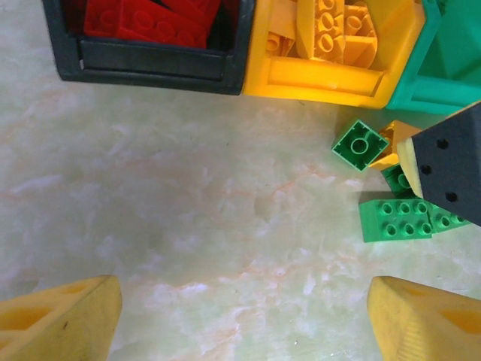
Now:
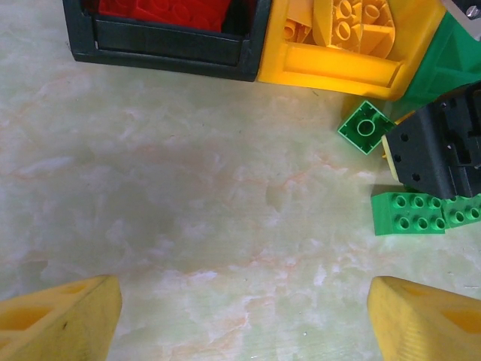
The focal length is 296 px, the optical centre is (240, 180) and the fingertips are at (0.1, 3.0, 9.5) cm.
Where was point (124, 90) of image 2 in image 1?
[111, 107]
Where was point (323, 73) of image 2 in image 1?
[307, 85]
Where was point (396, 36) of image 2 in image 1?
[378, 46]
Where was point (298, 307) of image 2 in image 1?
[289, 317]
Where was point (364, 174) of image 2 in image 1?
[351, 182]
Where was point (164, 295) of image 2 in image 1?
[156, 310]
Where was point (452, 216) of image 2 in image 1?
[438, 221]
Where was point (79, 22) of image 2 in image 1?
[64, 44]
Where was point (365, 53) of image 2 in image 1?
[348, 64]
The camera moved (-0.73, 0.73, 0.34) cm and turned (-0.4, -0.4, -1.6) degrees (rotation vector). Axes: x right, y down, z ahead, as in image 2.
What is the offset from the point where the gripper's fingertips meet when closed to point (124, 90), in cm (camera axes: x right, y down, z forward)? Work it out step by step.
Same point in image 1: (111, 107)
Lens distortion: small
Corrected for the turn = (111, 107) rotated by (0.4, 0.4, 1.6) degrees = (115, 101)
Shift in y = 101 - 90 = 11 px
Pixels from centre = 101 - 180 = -79 px
Depth = (focal length * move down - pixels from centre * move ahead) / shift = (296 * 0.73 - (-79) * 0.34) / 11 = (216.08 - (-26.86)) / 11 = 242.94 / 11 = 22.1 cm
Right of the camera = (x - centre x) * depth / focal length = (124 - 240) * 22.1 / 296 = -8.7 cm
Down from the camera = (y - centre y) * depth / focal length = (90 - 180) * 22.1 / 296 = -6.7 cm
From the fingertips = (right, down, depth) - fingertips = (-8.7, -6.7, 22.1) - (0.1, 3.0, 9.5) = (-8.8, -9.7, 12.6) cm
Between the fingers? no
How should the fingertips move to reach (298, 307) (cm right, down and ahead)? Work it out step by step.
Same point in image 1: (289, 317)
Lens distortion: small
Corrected for the turn = (289, 317) rotated by (0.4, 0.4, 1.6) degrees = (287, 316)
Shift in x = 287 - 298 = -11 px
Pixels from centre = 287 - 240 = 47 px
Depth = (focal length * move right - pixels from centre * move ahead) / shift = (296 * (-0.73) - 47 * 0.34) / (-11) = (-216.08 - 15.98) / (-11) = -232.06 / (-11) = 21.1 cm
Right of the camera ≈ 4.2 cm
Down from the camera ≈ 9.2 cm
From the fingertips = (right, down, depth) - fingertips = (4.2, 9.2, 21.1) - (0.1, 3.0, 9.5) = (4.1, 6.2, 11.6) cm
Between the fingers? no
